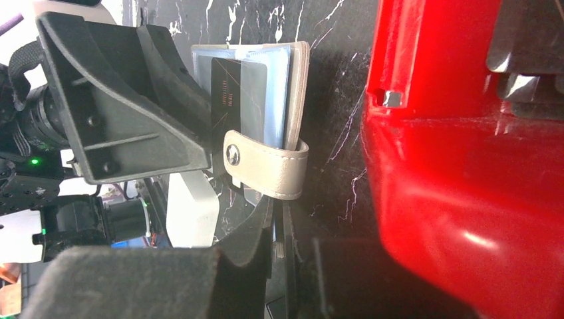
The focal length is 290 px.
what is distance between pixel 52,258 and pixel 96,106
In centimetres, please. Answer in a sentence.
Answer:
The distance from pixel 52,258 to pixel 96,106 is 31.2 cm.
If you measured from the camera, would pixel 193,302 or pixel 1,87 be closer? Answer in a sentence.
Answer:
Looking at pixel 193,302 and pixel 1,87, what sits nearer the lens is pixel 193,302.
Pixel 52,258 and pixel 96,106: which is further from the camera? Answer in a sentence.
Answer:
Between pixel 52,258 and pixel 96,106, the more distant from the lens is pixel 52,258.
